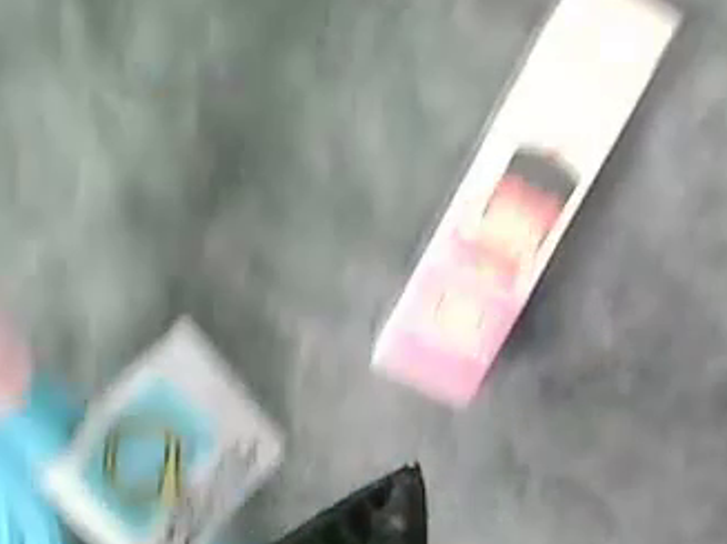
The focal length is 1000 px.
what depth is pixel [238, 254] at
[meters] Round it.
~0.16 meters.
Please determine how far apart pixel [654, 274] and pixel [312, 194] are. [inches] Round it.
~2 inches.
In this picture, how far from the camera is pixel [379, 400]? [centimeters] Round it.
~16 centimeters.
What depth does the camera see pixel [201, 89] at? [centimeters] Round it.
~15 centimeters.
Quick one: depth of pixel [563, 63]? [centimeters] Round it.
~13 centimeters.
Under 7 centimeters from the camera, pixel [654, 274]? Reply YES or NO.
NO.
